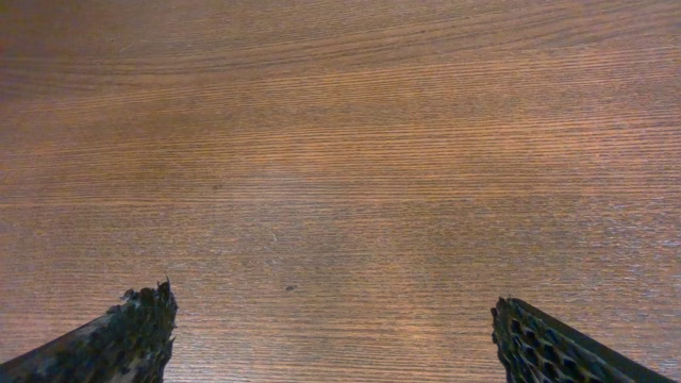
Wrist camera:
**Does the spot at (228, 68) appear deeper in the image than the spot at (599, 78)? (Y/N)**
Y

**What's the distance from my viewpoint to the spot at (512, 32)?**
22.3 centimetres

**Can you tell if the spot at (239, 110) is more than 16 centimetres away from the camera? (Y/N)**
Y

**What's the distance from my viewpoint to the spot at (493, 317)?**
16.1 centimetres

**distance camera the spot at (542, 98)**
20.0 centimetres

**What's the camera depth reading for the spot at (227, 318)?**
18.5 centimetres

